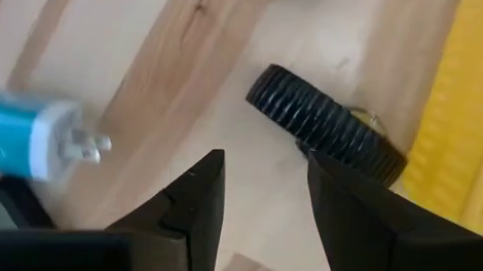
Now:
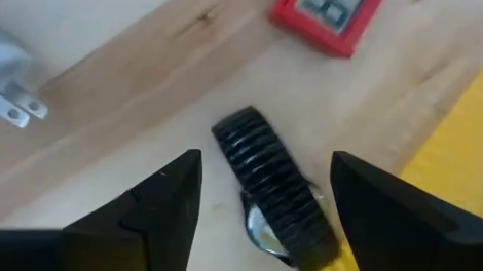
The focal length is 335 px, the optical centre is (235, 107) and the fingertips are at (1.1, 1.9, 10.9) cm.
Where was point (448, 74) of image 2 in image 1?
out of view
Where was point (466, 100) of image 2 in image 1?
out of view
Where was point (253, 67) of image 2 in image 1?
[260, 29]
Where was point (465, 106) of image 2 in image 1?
out of view
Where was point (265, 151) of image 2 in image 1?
[297, 95]
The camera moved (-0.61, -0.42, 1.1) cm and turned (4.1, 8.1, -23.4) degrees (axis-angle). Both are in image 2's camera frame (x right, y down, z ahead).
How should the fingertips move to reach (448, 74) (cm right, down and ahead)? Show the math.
Match in image 1: out of view, so can't triangulate
Estimated depth ~ 14.5 cm
Right of the camera = (x - centre x) * depth / focal length = (448 - 235) * 14.5 / 335 = 9.2 cm
Down from the camera = (y - centre y) * depth / focal length = (74 - 107) * 14.5 / 335 = -1.4 cm
From the fingertips = (right, down, depth) - fingertips = (9.2, -1.4, 14.5) - (1.1, 1.9, 10.9) = (8.1, -3.3, 3.6) cm
Between the fingers? no
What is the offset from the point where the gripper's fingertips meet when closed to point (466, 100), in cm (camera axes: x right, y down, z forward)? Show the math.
Match in image 1: out of view, so can't triangulate
Estimated depth ~ 14.1 cm
Right of the camera = (x - centre x) * depth / focal length = (466 - 235) * 14.1 / 335 = 9.7 cm
Down from the camera = (y - centre y) * depth / focal length = (100 - 107) * 14.1 / 335 = -0.3 cm
From the fingertips = (right, down, depth) - fingertips = (9.7, -0.3, 14.1) - (1.1, 1.9, 10.9) = (8.6, -2.2, 3.2) cm
Between the fingers? no
